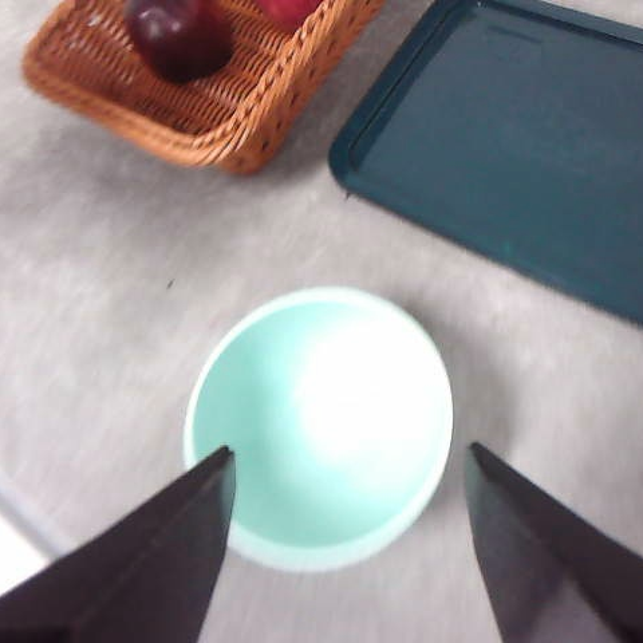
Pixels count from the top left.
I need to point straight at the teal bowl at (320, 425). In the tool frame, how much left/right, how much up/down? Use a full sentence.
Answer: The alignment correction needed for the teal bowl at (320, 425) in the gripper's frame is 15 mm left and 94 mm down.
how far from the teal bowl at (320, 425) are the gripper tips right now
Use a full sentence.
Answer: The teal bowl lies roughly 196 mm from the fingertips.
